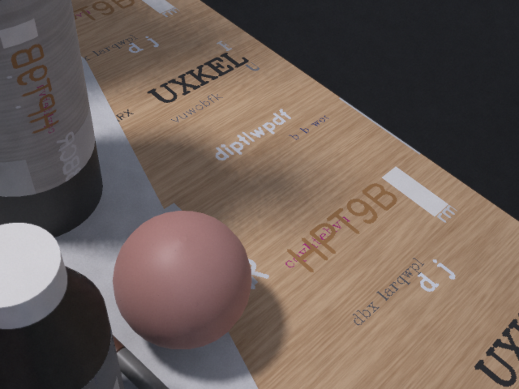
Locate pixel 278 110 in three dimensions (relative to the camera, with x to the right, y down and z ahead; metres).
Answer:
(0.014, -0.061, 0.425)

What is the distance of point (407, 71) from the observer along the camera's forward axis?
1815 mm

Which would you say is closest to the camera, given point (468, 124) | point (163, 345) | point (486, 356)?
point (163, 345)

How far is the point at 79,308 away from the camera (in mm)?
194

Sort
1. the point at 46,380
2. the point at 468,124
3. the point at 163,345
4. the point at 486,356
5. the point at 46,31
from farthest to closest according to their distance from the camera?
1. the point at 468,124
2. the point at 486,356
3. the point at 163,345
4. the point at 46,31
5. the point at 46,380

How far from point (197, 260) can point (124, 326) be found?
0.074 metres

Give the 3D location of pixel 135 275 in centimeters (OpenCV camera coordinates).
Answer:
(-5.4, 3.5, 25.8)

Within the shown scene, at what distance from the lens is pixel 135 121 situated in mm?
405

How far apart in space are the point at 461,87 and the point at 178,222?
1.691 m

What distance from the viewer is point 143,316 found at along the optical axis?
0.258 meters

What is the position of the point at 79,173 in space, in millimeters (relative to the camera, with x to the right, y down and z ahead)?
(-97, -12, 317)

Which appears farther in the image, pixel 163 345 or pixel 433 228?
pixel 433 228

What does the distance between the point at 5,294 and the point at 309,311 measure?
18.7cm

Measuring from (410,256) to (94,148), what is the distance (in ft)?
0.640

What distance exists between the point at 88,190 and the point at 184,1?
0.239 meters

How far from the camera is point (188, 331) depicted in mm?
259

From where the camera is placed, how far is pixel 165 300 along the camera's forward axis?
0.831 ft

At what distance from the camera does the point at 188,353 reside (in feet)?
0.974

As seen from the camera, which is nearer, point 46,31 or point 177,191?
point 46,31

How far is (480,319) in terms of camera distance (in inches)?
12.92

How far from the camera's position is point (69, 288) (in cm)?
19.1

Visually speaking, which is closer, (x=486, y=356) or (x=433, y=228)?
(x=486, y=356)

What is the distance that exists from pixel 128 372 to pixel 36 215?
100mm
